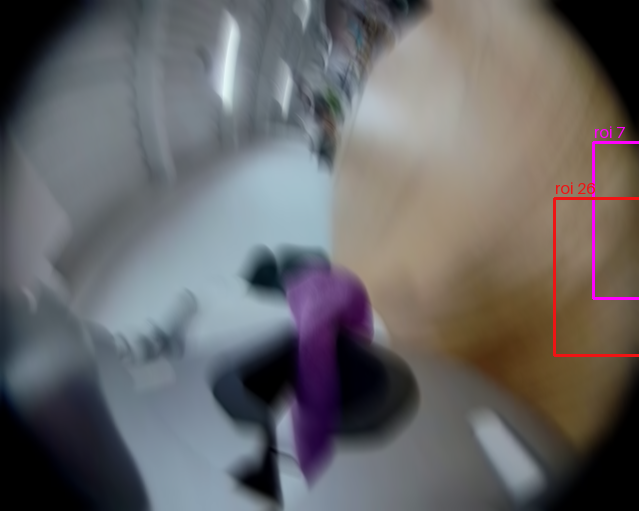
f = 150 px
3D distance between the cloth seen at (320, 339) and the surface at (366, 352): 30 mm
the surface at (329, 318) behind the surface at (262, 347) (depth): 23 mm
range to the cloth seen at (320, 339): 86 mm
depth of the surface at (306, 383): 85 mm
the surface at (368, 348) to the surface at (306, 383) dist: 54 mm
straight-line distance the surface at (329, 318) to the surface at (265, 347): 43 mm
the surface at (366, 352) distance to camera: 67 mm
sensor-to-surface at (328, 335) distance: 88 mm
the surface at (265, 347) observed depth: 69 mm
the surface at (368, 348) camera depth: 71 mm
